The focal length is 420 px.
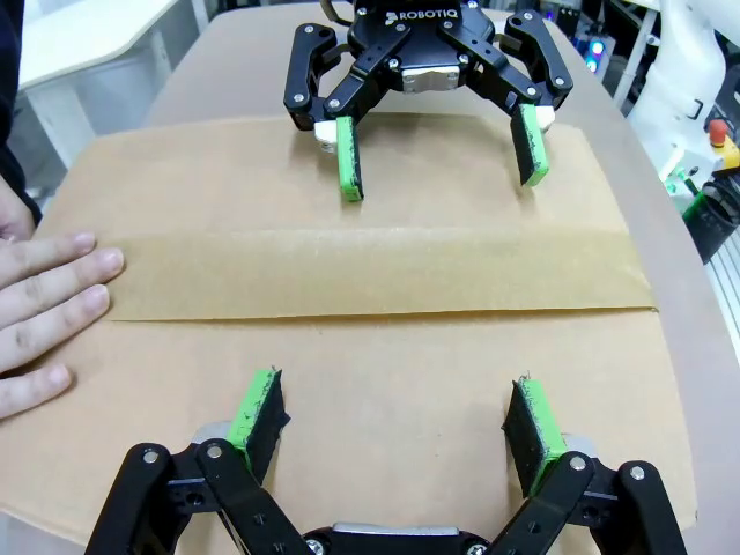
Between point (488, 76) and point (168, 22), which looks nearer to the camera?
point (488, 76)

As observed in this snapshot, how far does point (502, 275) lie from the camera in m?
0.173

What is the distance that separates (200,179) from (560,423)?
207mm

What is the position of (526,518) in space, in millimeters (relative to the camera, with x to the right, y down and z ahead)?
(32, 48, 73)

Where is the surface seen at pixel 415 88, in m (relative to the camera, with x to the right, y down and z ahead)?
(0.024, -0.104, 0.206)

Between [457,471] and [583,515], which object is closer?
[583,515]

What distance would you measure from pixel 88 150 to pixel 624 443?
344 millimetres

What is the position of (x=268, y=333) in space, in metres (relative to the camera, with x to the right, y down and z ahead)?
(-0.040, 0.020, 0.161)

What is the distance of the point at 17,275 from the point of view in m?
0.152

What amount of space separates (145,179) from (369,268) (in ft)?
0.473

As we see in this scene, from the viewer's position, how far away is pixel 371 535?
0.075m

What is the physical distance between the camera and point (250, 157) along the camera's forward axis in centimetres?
21.8

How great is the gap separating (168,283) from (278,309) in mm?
55

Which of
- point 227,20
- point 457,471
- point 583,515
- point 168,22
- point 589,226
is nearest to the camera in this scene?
point 583,515

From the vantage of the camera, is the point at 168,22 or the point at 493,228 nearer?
the point at 493,228

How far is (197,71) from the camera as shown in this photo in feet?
1.605

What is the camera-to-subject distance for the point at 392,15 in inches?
7.64

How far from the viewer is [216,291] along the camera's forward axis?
17.1 cm

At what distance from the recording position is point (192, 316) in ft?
0.540

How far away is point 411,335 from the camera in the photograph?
0.160m

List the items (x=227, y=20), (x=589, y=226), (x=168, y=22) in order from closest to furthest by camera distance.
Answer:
(x=589, y=226), (x=227, y=20), (x=168, y=22)

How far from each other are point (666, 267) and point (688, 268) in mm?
29

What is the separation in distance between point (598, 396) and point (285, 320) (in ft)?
0.418
